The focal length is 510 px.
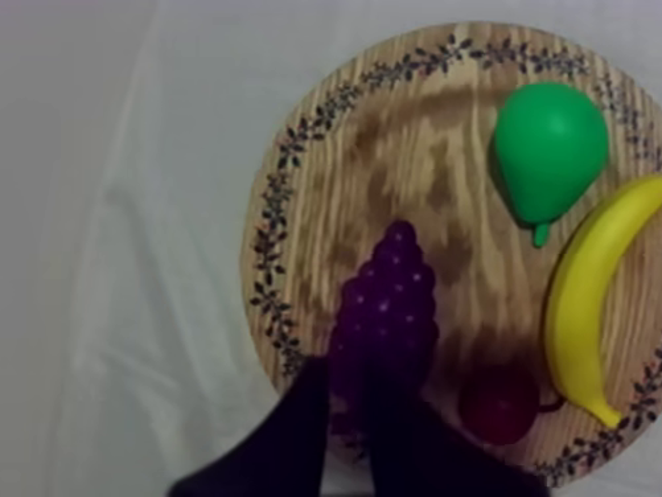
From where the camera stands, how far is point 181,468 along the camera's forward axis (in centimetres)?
41.2

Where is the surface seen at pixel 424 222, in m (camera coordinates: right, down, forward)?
(0.064, -0.018, 0.344)

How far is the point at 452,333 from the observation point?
334 millimetres

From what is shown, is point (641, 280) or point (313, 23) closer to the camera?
point (641, 280)

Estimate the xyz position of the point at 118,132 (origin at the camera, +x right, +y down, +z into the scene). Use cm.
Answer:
(-20.5, -11.2, 45.5)

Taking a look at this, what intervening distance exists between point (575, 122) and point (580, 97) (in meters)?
0.02

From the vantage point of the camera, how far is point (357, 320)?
0.31 meters

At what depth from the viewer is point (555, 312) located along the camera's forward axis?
281 millimetres

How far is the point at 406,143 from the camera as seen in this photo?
1.148ft

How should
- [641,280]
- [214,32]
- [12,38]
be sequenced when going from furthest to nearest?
1. [214,32]
2. [12,38]
3. [641,280]

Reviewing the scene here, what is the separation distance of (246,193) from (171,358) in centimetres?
15.7

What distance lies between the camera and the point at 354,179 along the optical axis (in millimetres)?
361

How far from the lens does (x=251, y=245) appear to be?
0.38 metres

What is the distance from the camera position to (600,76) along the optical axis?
298 millimetres

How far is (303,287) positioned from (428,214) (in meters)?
0.10

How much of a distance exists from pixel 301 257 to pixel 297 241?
0.47 inches

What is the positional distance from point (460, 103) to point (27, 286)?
1.328ft

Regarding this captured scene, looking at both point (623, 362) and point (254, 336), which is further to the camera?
point (254, 336)

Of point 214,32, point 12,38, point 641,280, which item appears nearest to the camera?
point 641,280

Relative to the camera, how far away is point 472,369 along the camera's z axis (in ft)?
1.08

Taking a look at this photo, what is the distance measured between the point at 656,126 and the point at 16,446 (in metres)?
0.63

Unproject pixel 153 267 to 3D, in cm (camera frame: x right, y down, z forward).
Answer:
(-15.5, 1.7, 43.0)

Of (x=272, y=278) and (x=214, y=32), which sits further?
(x=214, y=32)
